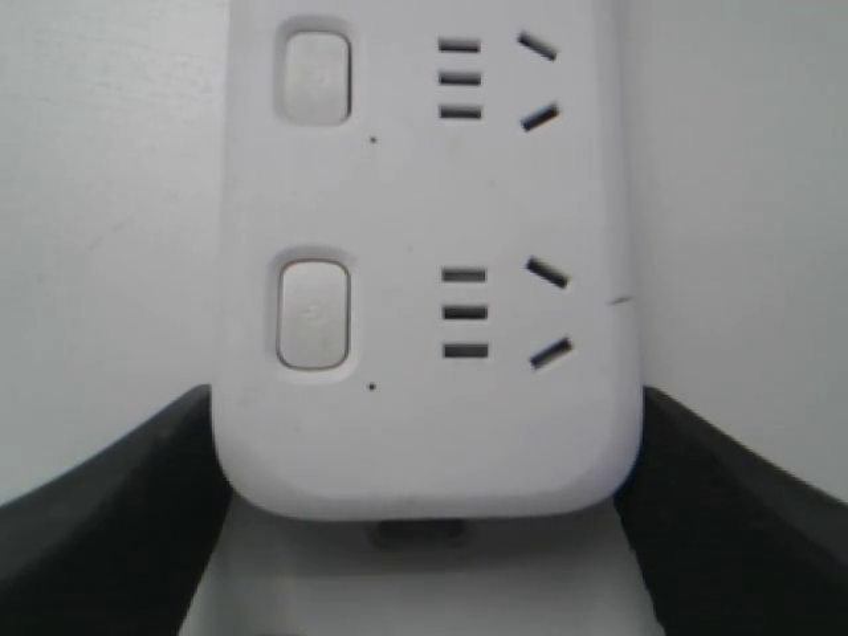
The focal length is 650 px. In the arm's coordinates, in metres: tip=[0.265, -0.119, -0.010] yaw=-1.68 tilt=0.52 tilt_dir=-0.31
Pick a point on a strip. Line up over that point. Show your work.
Strip: at (424, 265)
Spot straight below the gripper: (430, 462)
Offset right in the picture ~ -0.005 m
Offset up in the picture ~ 0.033 m
Picture right, in the arm's axes = (cos(yaw), sin(yaw)) = (cos(-1.68), sin(-1.68)) = (-0.109, -0.994)
Picture up, in the arm's axes = (-sin(yaw), cos(yaw)) = (0.994, -0.109)
Move = offset right * picture right + offset up * picture up = -0.005 * (-0.109, -0.994) + 0.033 * (0.994, -0.109) = (0.033, 0.001) m
Target = tip + move = (0.265, -0.119) + (0.033, 0.001) = (0.298, -0.118) m
Distance to move = sqrt(0.033**2 + 0.001**2) = 0.033 m
Already lined up (within 0.02 m)? 0.033 >= 0.02, so no
